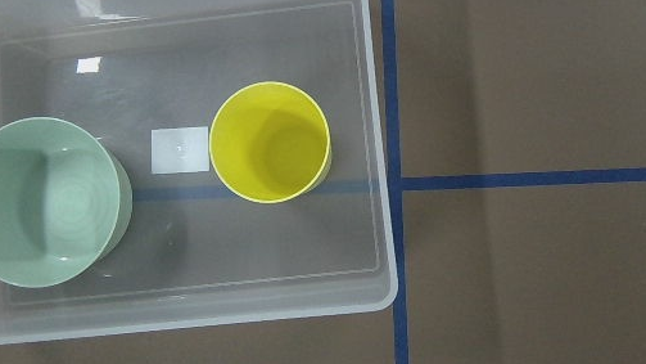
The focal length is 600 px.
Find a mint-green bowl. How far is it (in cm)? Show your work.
Location: (50, 189)
Edge pixels: (52, 118), (52, 284)
Apparent span = 284 - 118 = 166 px
Real span ~ 11.8 cm
Depth = focal length * real span / apparent span = 600 * 11.8 / 166 = 42.7 cm
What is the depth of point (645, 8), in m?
0.45
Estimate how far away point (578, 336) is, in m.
0.43
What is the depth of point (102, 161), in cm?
46.1
